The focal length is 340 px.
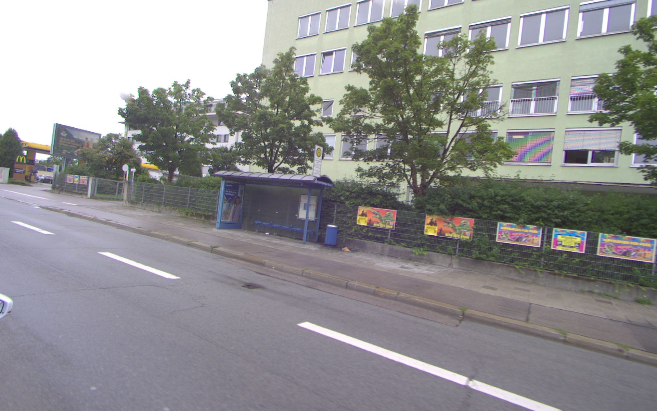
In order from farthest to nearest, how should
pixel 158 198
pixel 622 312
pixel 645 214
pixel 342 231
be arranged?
pixel 158 198 → pixel 342 231 → pixel 645 214 → pixel 622 312

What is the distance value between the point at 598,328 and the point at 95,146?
40471 mm

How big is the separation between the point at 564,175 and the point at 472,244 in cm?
1063

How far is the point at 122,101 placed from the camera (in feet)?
64.4

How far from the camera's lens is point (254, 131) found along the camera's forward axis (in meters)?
16.2

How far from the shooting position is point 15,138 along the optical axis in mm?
40849

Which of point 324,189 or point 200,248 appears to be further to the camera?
point 324,189

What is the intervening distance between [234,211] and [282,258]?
267 inches

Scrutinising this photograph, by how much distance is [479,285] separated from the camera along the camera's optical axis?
9.16m

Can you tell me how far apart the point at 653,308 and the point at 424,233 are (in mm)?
6340

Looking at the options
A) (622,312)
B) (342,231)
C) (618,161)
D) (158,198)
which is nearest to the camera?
(622,312)

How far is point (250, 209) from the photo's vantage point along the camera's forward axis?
16747mm

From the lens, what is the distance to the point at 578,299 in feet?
28.1

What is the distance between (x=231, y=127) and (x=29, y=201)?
1518 cm

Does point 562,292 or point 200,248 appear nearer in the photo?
point 562,292

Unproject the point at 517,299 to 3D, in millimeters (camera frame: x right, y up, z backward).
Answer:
(4449, -1932, -7996)

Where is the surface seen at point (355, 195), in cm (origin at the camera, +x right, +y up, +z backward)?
(102, 75, -1382)

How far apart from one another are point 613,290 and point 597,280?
43 centimetres

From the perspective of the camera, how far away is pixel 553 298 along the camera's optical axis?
332 inches

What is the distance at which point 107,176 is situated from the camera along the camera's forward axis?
1242 inches

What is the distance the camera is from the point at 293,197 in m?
15.7

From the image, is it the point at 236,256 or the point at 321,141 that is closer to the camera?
the point at 236,256

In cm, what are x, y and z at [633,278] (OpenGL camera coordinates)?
(845, -170, -941)
